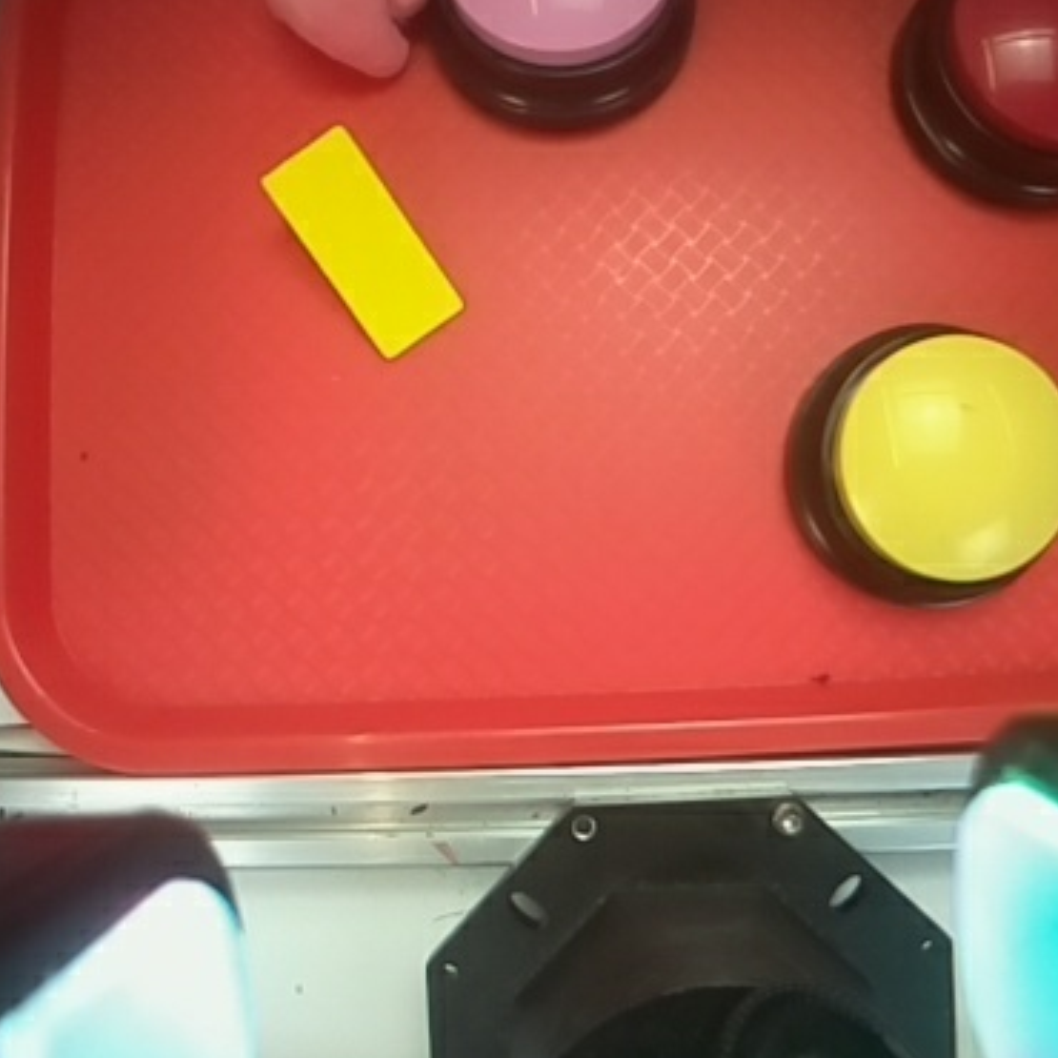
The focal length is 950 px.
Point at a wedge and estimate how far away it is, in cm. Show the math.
Pixel: (361, 241)
Edge pixels: (300, 152), (427, 336)
Span in pixels = sqrt((427 - 300)**2 + (336 - 152)**2) = 224 px
Physical span ~ 6.5 cm
Depth = focal length * physical span / span in pixels = 950 * 6.5 / 224 = 27.6 cm
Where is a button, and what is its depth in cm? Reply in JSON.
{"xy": [947, 458], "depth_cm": 26.1}
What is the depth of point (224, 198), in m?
0.30
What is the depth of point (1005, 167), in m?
0.29
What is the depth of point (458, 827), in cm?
28.4
